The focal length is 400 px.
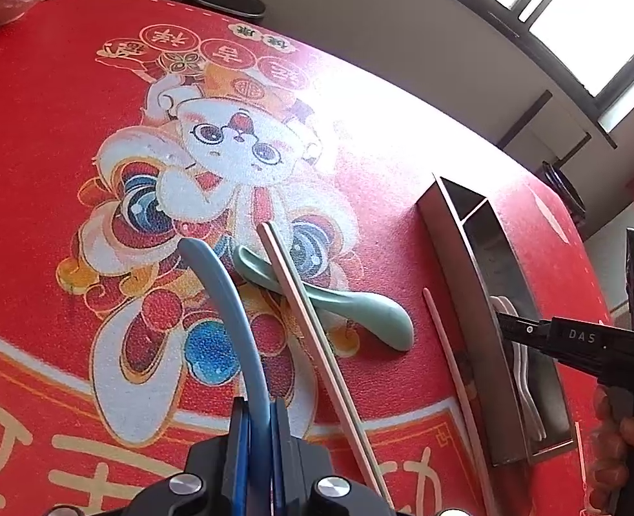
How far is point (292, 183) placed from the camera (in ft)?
1.083

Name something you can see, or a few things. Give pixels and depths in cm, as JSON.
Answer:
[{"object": "tray", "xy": [466, 302], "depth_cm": 33.1}, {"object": "mint spoon", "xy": [325, 305], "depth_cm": 26.2}, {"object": "blue spoon", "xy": [241, 342], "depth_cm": 11.6}]

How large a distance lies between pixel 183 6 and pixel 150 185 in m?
0.394

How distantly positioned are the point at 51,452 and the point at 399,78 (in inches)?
57.02

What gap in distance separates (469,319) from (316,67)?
1.267ft

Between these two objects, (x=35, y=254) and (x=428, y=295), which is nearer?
(x=35, y=254)

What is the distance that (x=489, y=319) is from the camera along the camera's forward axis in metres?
0.300

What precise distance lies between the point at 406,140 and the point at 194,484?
19.41 inches

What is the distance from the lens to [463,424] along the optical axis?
0.898 ft

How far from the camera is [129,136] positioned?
276mm

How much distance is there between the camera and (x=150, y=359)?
0.629 ft

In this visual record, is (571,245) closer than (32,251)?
No

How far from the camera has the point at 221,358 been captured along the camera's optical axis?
0.212 metres

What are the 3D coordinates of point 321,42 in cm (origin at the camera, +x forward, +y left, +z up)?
(119.4, -4.0, 72.1)

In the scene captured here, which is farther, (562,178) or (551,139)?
(551,139)

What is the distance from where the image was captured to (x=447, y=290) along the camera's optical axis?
1.161ft

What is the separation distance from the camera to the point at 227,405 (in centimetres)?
19.8

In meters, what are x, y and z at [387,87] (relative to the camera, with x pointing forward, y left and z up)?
(0.589, -0.118, 0.271)
